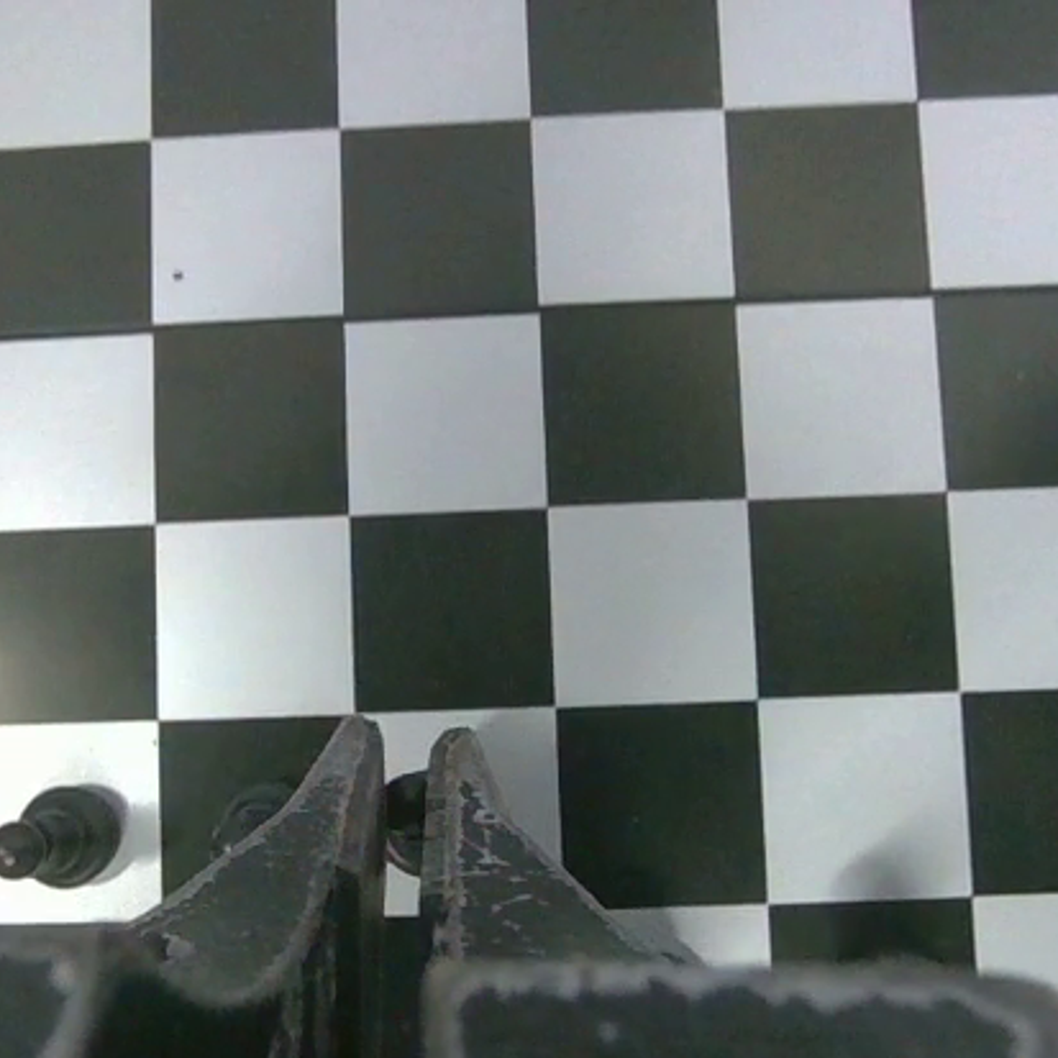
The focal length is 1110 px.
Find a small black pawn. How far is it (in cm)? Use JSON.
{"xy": [55, 846], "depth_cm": 16.3}
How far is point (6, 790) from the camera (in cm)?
17.7
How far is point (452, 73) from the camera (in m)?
0.182
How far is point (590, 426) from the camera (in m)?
0.177
